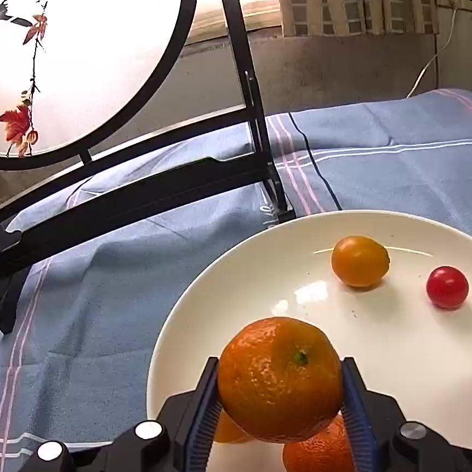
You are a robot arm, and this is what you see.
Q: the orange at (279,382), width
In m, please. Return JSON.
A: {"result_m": 0.04}
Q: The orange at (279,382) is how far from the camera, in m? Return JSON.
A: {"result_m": 0.09}
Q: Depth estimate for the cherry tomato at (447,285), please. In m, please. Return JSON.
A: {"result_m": 0.21}
